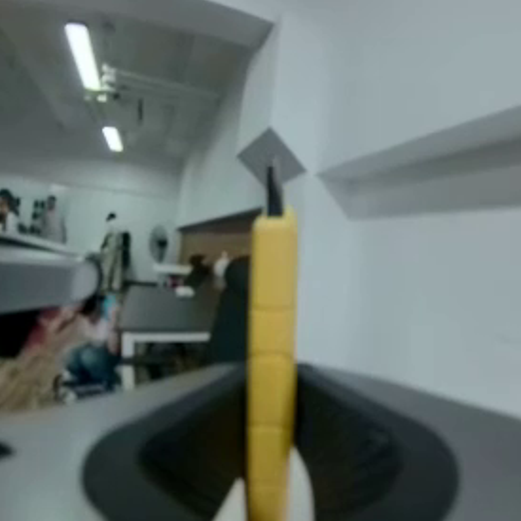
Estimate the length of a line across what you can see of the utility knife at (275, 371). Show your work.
Real span ≈ 1.7 cm
Opposite edges: (249, 370), (297, 372)
Span in pixels = √((297 − 249)² + (372 − 370)²) = 48 px
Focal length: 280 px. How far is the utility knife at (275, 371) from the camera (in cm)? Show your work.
Depth = focal length × real span ÷ span in pixels = 280 × 1.7 ÷ 48 = 9.9 cm
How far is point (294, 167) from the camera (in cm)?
101.7
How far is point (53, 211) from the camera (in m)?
5.181
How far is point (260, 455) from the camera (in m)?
0.095
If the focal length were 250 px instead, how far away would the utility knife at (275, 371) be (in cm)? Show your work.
Depth = focal length × real span ÷ span in pixels = 250 × 1.7 ÷ 48 = 8.9 cm
